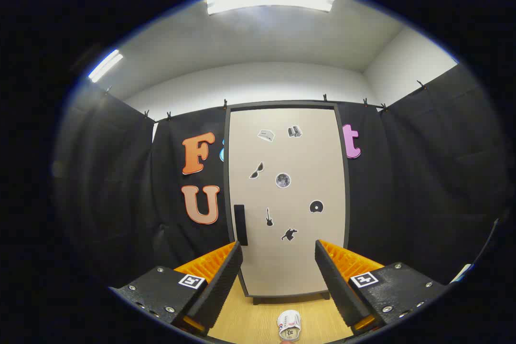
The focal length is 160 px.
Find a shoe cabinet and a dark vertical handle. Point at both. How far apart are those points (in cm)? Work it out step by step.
Shoe cabinet: pixel (286, 200), depth ≈ 44.3 cm
Dark vertical handle: pixel (240, 224), depth ≈ 42.8 cm
Gap in the image plane ≈ 15.7 cm
Depth gap = 44.3 - 42.8 = 1.5 cm
Distance = √(gap in the image plane² + depth gap²) = √(15.7² + 1.5²) = 15.8 cm
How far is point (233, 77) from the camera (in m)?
1.30
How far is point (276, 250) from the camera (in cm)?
43.6
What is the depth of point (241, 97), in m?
1.27
